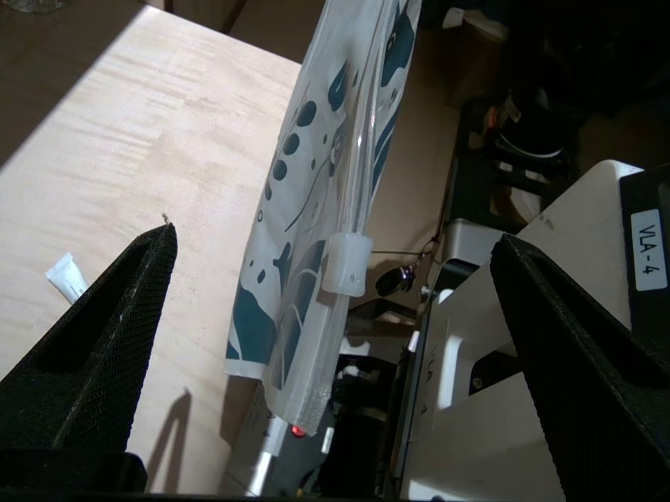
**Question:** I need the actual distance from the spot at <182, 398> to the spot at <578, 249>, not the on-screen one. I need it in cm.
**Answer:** 22.7 cm.

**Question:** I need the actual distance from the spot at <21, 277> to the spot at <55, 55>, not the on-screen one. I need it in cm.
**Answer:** 18.7 cm.

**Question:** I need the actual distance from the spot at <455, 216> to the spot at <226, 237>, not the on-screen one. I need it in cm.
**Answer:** 27.1 cm.

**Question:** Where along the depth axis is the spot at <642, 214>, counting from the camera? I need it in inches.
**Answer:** 8.2 in.

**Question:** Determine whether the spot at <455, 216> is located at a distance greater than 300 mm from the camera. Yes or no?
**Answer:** Yes.

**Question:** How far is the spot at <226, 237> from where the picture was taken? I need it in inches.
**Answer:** 12.0 in.

